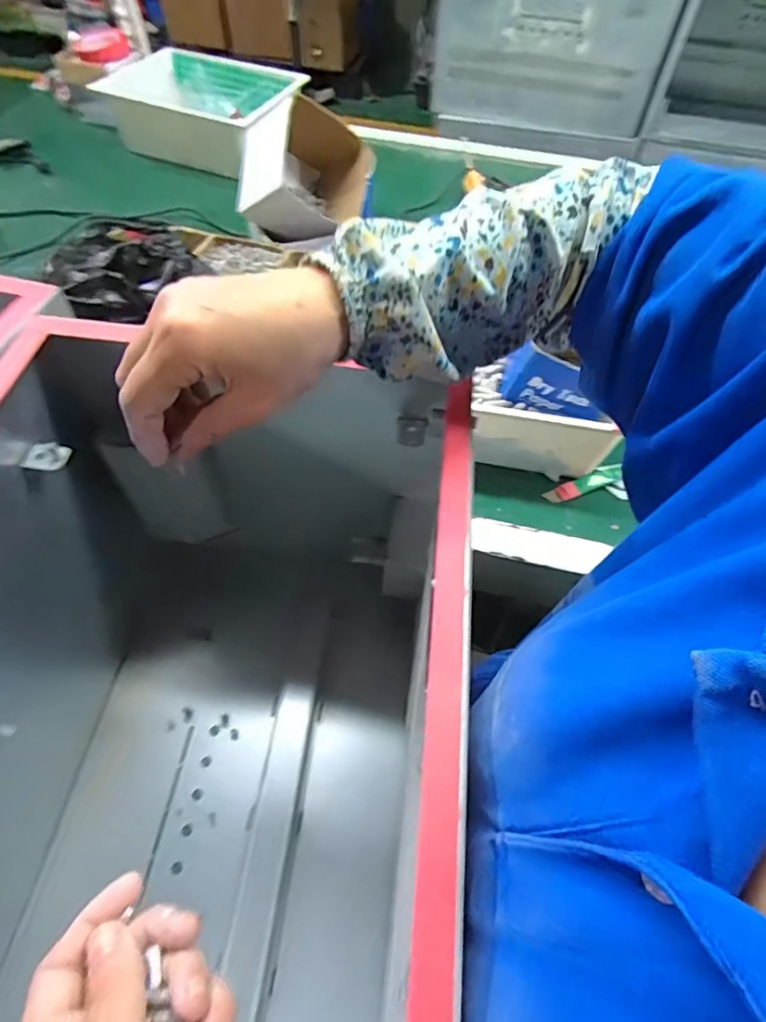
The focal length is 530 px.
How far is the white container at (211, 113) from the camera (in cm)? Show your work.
Opposite edges: (89, 89), (307, 78)
Physical size: about 46.5 cm
Size in pixels = sqrt((307 - 89)^2 + (89 - 78)^2) = 218 px
Distance = focal length * physical size / size in pixels = 530 * 46.5 / 218 = 113.1 cm
